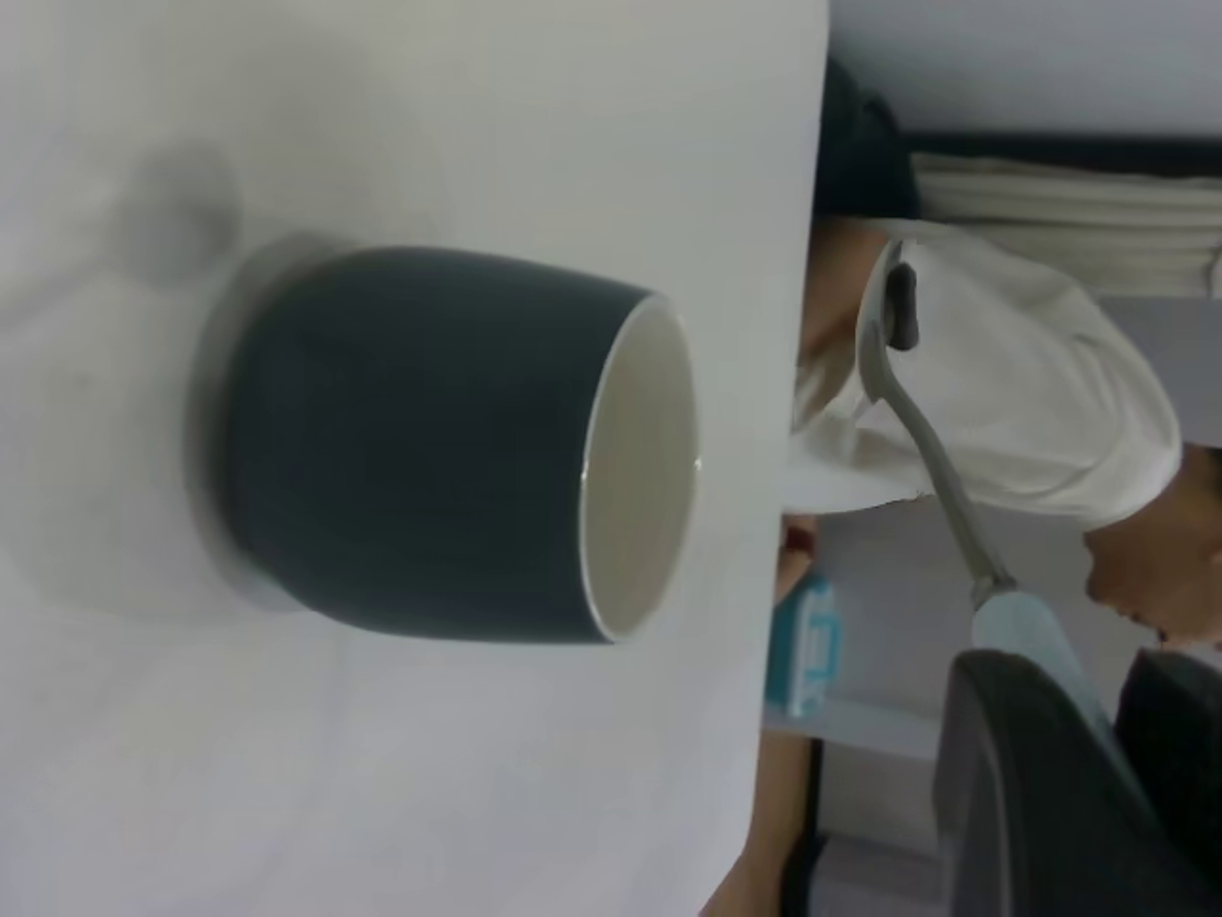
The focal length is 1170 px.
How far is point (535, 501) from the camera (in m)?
0.236
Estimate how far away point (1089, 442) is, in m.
1.066
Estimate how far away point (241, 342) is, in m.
0.268
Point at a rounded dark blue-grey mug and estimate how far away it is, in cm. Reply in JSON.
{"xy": [461, 453], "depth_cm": 24.1}
